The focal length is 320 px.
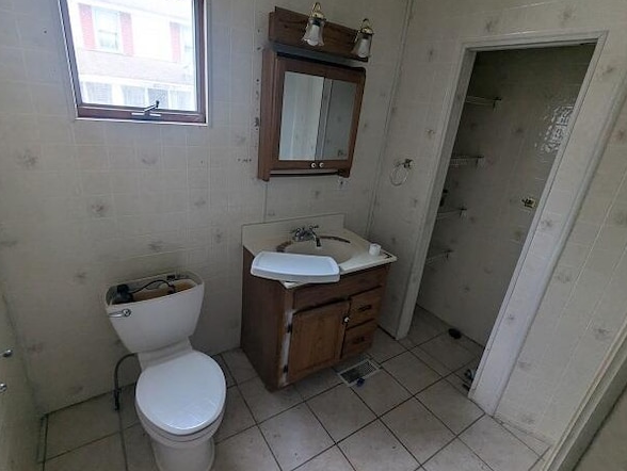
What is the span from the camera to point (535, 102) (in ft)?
6.38

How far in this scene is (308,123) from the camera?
5.76 ft

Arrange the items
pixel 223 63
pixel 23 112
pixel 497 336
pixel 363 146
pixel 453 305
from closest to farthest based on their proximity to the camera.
pixel 23 112
pixel 223 63
pixel 497 336
pixel 363 146
pixel 453 305

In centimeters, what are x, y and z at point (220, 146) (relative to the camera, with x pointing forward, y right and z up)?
(160, -48, 45)

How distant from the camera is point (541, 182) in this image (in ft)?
6.51

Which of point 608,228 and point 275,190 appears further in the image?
point 275,190

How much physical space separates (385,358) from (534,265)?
112cm

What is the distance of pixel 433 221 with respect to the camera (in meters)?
2.09

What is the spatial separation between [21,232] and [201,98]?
95 centimetres

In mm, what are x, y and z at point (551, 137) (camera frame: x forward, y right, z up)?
(1912, 1448, 594)

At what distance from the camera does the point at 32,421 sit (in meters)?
1.45

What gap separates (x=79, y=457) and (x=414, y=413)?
1.68 meters

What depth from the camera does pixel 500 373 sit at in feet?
5.83

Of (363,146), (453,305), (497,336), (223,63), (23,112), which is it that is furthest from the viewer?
(453,305)

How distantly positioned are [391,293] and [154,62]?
2.01 metres

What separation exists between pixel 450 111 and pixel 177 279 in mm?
1775

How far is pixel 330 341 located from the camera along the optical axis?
1.83 metres

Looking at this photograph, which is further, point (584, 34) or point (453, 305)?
point (453, 305)

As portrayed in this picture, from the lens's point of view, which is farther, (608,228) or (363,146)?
(363,146)

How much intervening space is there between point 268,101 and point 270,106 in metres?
0.02

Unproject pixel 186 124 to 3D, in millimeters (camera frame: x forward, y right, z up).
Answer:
(1480, -600, 525)

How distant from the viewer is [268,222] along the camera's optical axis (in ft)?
6.26

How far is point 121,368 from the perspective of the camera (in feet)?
5.74
